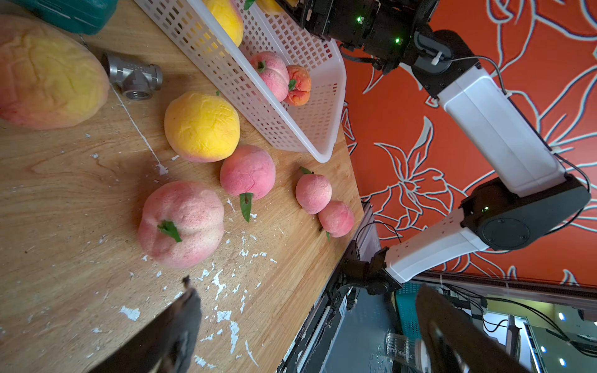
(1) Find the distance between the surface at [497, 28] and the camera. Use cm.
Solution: approx. 45.2 centimetres
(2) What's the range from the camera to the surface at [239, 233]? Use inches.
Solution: approx. 12.1 inches
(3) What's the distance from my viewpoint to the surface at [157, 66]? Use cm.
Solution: approx. 21.9 centimetres
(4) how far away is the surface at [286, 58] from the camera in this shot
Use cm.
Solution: approx. 43.0 centimetres
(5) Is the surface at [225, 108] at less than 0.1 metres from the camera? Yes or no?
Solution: no
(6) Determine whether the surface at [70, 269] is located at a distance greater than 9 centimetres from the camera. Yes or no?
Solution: yes
